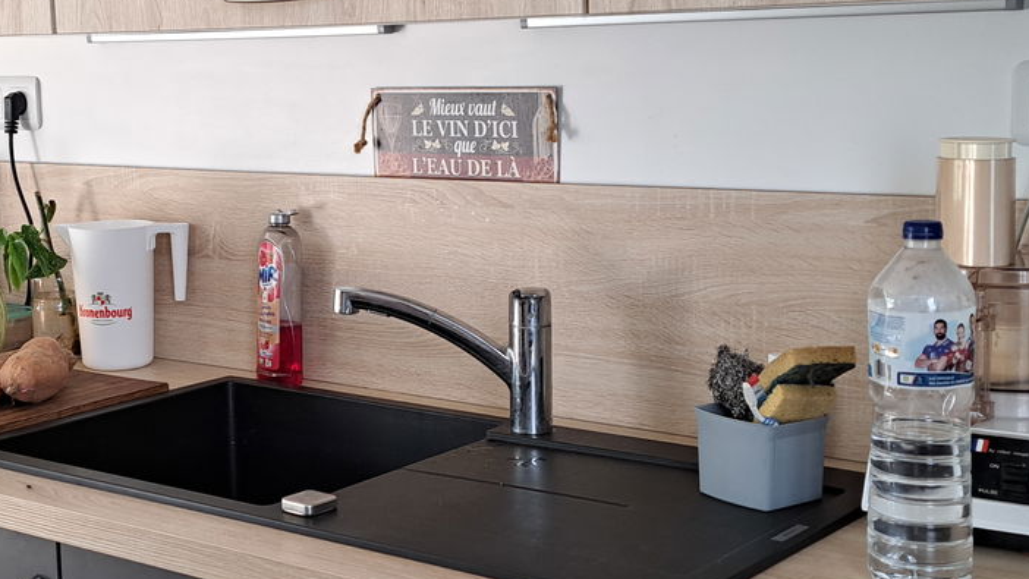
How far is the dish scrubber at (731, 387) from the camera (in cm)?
177.2
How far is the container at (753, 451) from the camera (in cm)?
173.7
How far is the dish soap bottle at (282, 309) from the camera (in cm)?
235.4
